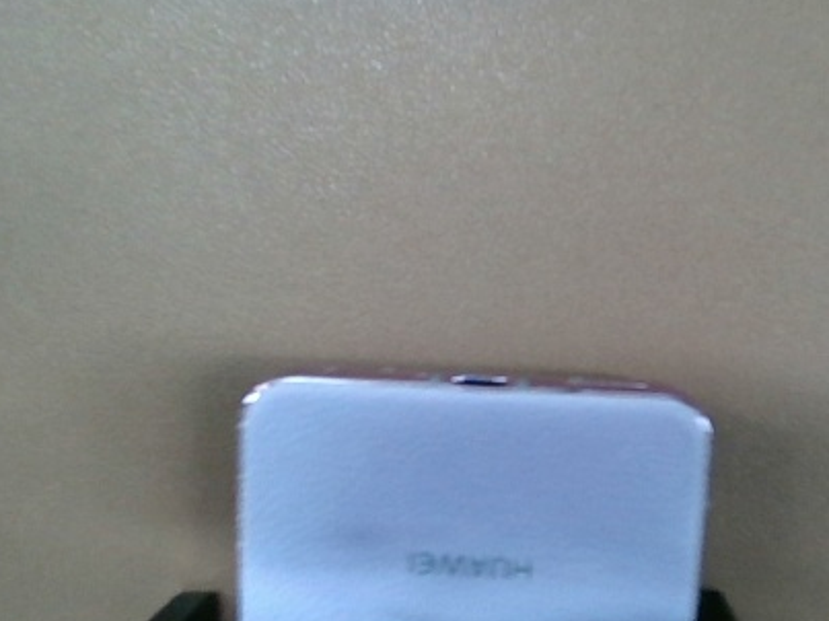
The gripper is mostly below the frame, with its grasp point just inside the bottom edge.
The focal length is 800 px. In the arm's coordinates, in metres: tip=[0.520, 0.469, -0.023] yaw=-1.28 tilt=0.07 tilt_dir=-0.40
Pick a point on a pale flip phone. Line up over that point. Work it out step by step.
Pale flip phone: pixel (474, 587)
Where the gripper would land: (456, 609)
Error right in the picture ≈ 0.004 m
Error up in the picture ≈ 0.021 m
Picture right, in the arm's axes = (cos(yaw), sin(yaw)) = (cos(-1.28), sin(-1.28)) = (0.287, -0.958)
Picture up, in the arm's axes = (-sin(yaw), cos(yaw)) = (0.958, 0.287)
Move = error right · picture right + error up · picture up = 0.004 · (0.287, -0.958) + 0.021 · (0.958, 0.287) = (0.021, 0.002) m
Goal = tip + move = (0.520, 0.469) + (0.021, 0.002) = (0.541, 0.471) m
Distance to move = √(0.021² + 0.002²) = 0.021 m
Lined up to begin with (within 0.02 m)? 0.021 ≥ 0.02, so no
